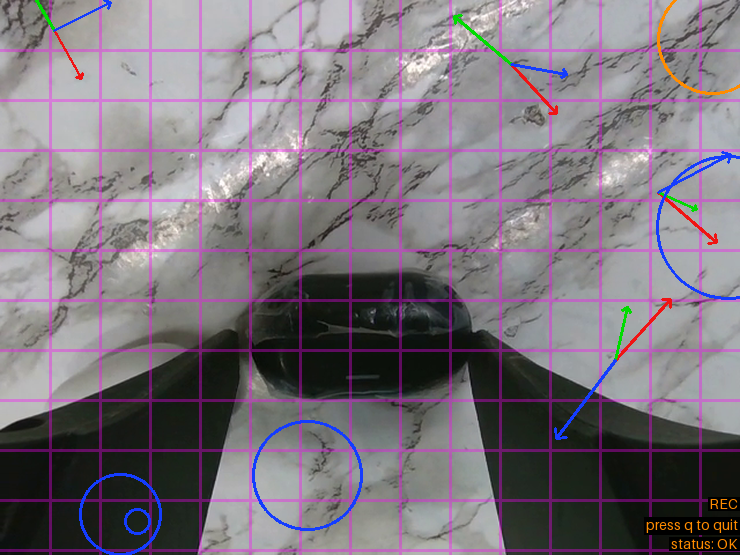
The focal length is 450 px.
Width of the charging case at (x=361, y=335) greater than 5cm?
nope
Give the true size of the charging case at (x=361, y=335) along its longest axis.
about 6.6cm
